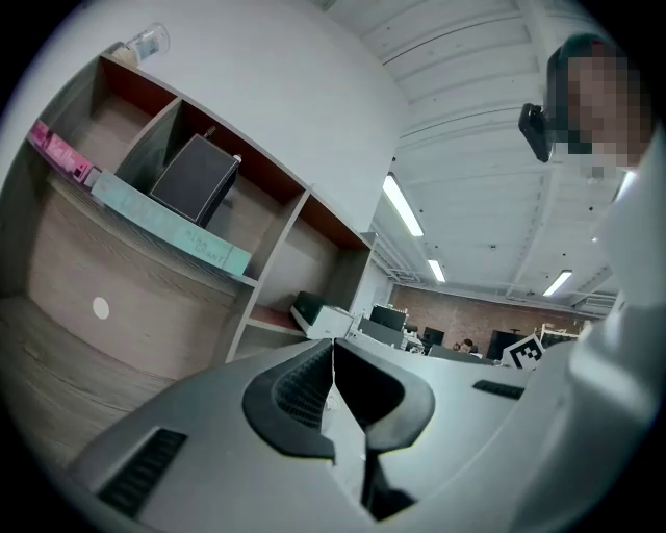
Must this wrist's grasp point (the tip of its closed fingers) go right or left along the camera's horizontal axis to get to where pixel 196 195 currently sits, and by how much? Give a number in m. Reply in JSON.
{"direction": "left", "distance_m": 0.192}

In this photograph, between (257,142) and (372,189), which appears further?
(372,189)

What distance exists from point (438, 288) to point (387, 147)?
15.896ft

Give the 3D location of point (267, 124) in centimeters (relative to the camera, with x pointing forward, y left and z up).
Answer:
(33.4, 17.5, 39.0)

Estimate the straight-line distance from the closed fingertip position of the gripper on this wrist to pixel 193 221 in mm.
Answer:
232

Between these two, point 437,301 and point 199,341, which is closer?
point 199,341

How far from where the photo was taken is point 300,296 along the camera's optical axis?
1.362 feet

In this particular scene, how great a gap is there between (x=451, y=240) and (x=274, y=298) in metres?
3.263

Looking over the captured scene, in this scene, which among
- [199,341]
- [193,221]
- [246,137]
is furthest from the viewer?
[199,341]

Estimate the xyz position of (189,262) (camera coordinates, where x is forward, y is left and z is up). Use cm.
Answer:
(26.9, 30.0, 0.4)

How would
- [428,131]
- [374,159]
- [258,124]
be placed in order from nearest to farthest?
[258,124] → [374,159] → [428,131]

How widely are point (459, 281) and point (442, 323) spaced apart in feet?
4.233

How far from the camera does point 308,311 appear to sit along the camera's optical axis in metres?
0.322

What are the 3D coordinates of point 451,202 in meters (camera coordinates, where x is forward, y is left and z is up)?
(1.835, -1.698, 0.882)

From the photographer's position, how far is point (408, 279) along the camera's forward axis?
15.794 ft

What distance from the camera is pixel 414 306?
4658 mm

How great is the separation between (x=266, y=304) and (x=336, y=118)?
0.707 m

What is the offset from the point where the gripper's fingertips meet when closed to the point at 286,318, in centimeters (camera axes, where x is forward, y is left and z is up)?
(27.1, 12.1, -8.3)

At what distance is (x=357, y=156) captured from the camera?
22.42 inches

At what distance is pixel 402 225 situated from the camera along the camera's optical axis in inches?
108.13

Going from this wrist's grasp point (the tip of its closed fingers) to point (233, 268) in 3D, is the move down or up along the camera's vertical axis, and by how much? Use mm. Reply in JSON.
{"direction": "up", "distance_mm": 49}

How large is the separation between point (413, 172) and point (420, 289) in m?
4.102

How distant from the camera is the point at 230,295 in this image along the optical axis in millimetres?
335

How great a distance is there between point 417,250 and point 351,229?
11.205ft

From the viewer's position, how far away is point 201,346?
29.1 centimetres

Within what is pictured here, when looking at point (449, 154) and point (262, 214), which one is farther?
point (449, 154)

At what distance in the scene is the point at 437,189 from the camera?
1.775 metres
